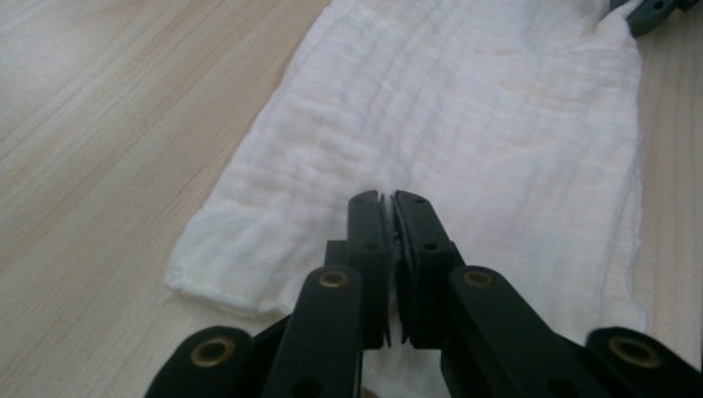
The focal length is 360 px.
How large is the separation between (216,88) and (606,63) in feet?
0.518

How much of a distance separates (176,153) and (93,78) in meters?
0.047

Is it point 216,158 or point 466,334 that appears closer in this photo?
point 466,334

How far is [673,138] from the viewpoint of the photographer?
14.6 cm

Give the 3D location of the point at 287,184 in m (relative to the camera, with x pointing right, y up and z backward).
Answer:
(-0.021, 0.004, -0.119)

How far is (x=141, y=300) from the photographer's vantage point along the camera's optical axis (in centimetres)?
10.0

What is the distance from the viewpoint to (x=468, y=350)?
0.208 feet

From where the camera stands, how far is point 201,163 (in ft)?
0.395

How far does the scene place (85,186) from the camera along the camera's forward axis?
0.371 ft

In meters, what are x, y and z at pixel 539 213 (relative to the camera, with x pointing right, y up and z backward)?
(0.064, -0.005, -0.121)

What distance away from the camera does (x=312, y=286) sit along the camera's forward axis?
0.224 ft

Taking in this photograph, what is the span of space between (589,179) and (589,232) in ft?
0.068

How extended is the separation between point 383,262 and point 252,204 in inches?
2.22

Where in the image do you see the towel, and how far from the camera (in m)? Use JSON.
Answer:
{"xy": [463, 106], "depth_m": 0.140}

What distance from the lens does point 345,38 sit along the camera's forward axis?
144 mm

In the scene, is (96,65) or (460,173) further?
(96,65)

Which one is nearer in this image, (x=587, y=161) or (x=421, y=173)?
(x=421, y=173)

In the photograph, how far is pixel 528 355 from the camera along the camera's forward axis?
5.1 cm
